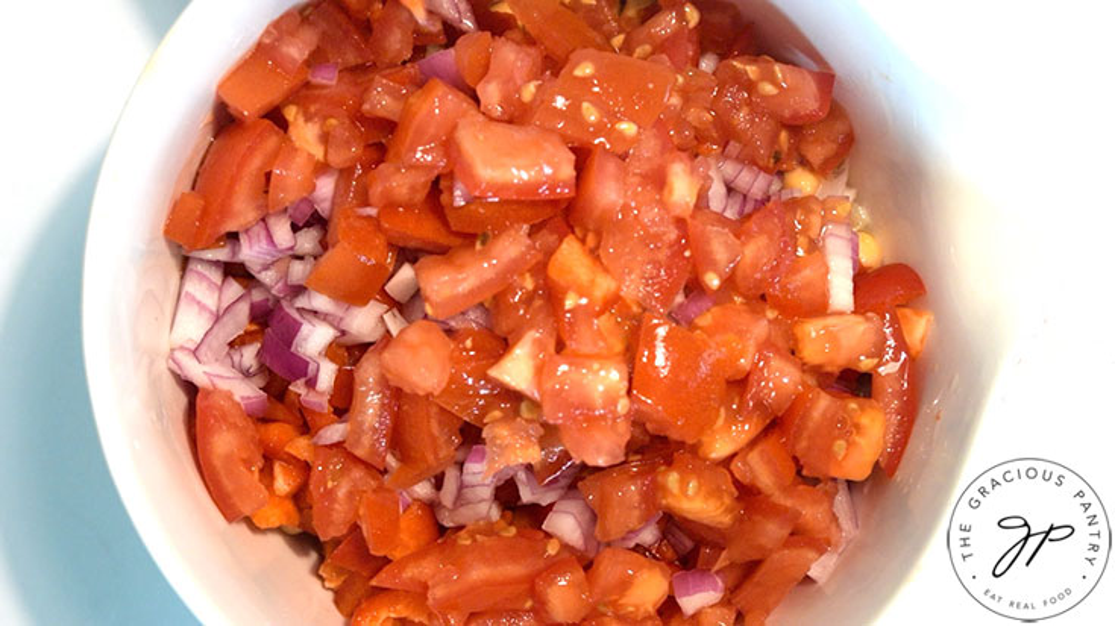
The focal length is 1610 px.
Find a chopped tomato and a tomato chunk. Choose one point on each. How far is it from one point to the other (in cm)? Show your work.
Chopped tomato: pixel (895, 394), depth ≈ 29.4 cm
Tomato chunk: pixel (229, 455), depth ≈ 28.3 cm
Difference across the image ≈ 12.0 cm
Depth difference = 29.4 − 28.3 = 1.1 cm
Distance = √(difference across the image² + depth difference²) = √(12.0² + 1.1²) = 12.1 cm
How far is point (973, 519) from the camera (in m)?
0.30
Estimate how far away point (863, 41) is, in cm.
27.8
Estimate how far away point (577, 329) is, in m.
0.27
